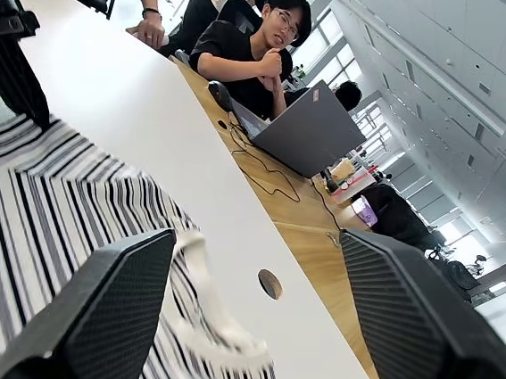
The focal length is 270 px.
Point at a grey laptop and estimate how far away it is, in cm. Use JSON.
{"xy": [315, 131], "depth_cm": 78.1}
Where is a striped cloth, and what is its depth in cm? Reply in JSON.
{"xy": [58, 198], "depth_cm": 23.4}
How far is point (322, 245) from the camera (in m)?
0.657
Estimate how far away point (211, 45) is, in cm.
94.6
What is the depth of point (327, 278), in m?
0.552
